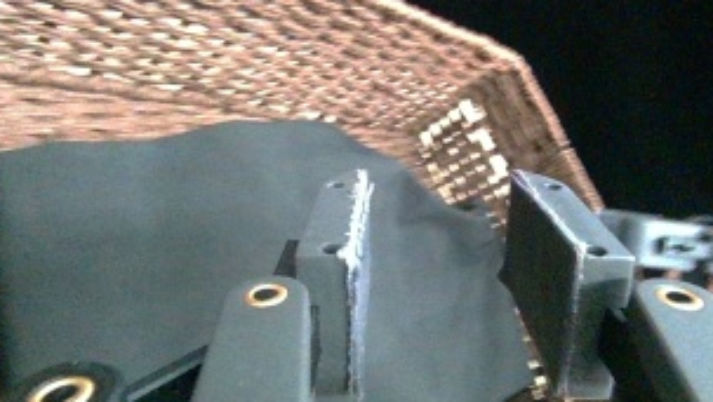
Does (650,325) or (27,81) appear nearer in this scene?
(650,325)

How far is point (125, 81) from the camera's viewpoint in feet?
0.90

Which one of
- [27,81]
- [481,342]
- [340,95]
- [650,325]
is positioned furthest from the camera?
[340,95]

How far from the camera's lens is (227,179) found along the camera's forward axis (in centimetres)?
22.0

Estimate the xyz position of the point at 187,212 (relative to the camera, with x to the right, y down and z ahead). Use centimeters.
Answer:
(-6.6, 0.4, 20.7)

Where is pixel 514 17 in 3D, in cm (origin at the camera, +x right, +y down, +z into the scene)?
(44.1, -51.3, 137.7)

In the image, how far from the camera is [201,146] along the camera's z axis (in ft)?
0.72

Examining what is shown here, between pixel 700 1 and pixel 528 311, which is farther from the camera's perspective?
pixel 700 1

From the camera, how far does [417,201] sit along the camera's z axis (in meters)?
0.31

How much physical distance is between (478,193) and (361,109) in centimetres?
12.0

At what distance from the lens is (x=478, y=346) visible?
0.31 m

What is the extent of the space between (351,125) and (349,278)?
32.9cm

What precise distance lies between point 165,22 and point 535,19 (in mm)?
1302

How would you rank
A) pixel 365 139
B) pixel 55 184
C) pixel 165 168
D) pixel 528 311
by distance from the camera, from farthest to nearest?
pixel 365 139 → pixel 165 168 → pixel 55 184 → pixel 528 311

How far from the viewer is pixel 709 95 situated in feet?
3.55

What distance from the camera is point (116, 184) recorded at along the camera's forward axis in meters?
0.19

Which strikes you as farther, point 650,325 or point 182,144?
point 182,144

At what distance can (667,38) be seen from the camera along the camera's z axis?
1.13 m

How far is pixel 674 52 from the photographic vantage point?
1.12 meters

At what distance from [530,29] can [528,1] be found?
77 millimetres

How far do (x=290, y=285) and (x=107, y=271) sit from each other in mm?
131

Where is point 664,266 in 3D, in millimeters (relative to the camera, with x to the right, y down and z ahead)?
(159, 34, 253)
